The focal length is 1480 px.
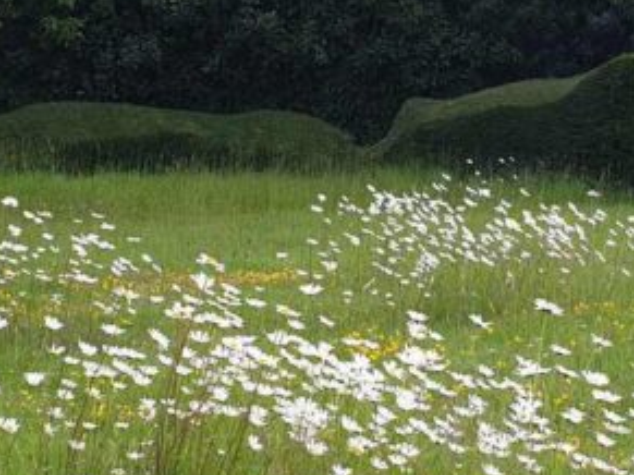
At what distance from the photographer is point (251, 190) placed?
49.1 feet

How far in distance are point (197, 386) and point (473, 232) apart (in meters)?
6.60

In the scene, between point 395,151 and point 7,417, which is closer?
point 7,417

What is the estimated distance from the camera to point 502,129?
697 inches

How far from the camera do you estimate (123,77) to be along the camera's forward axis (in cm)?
2186

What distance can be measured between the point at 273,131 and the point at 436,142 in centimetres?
223

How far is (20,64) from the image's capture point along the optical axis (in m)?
21.6

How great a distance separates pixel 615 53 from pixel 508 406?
16059 millimetres

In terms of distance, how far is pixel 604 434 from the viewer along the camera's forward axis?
5.54 meters

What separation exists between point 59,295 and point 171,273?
1.39m

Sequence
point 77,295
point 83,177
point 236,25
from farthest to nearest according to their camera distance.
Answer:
point 236,25 > point 83,177 > point 77,295

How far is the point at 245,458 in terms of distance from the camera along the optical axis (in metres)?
4.63

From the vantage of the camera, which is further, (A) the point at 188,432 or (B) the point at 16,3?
(B) the point at 16,3

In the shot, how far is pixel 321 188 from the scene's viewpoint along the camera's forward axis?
51.5 ft

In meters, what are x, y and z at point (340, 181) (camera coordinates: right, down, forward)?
(0.26, -0.60, 16.16)

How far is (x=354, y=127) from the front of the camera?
22.0 m

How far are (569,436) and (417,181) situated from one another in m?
11.2

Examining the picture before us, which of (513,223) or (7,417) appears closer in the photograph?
(7,417)

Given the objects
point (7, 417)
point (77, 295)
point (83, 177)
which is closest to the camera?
point (7, 417)

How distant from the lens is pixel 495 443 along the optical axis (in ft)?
16.3

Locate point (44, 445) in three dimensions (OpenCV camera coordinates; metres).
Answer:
(-0.91, 0.69, 4.91)

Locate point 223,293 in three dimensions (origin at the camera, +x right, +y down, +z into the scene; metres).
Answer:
(-0.54, 0.32, 8.48)

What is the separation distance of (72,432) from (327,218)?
8893 millimetres
